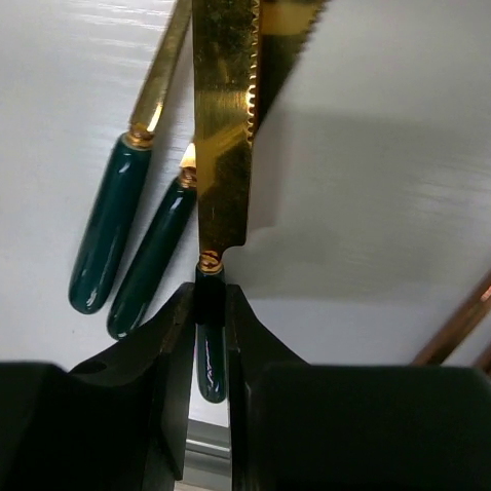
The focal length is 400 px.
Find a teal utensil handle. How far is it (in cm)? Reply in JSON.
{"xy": [120, 188], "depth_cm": 12.3}
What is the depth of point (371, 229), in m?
0.125
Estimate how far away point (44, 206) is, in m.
0.146
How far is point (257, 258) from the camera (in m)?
0.140
